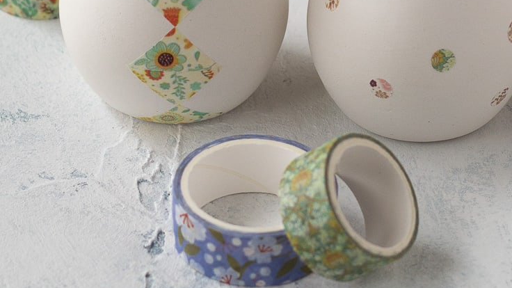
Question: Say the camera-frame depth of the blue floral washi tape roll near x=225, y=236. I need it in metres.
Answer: 0.517 metres

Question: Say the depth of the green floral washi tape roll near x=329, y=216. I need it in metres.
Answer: 0.503 metres

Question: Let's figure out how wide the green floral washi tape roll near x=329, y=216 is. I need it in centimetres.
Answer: 3.7 centimetres

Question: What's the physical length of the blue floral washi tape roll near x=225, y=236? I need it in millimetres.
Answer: 41 millimetres

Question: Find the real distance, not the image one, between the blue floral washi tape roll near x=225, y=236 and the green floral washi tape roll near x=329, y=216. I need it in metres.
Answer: 0.032 metres

